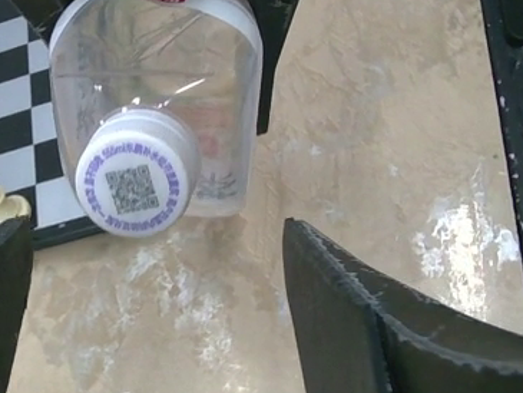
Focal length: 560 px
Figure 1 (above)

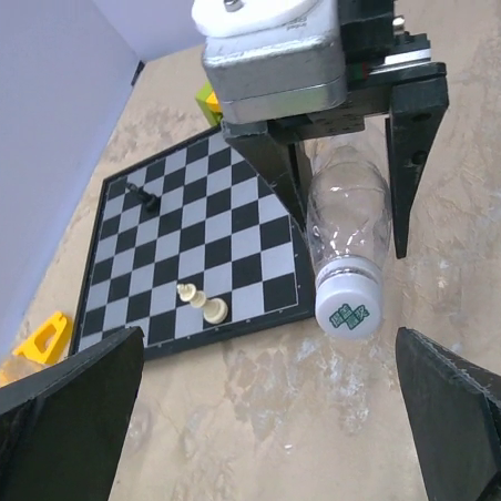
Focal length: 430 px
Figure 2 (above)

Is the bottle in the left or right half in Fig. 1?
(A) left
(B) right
A
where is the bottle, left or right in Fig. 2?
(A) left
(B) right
B
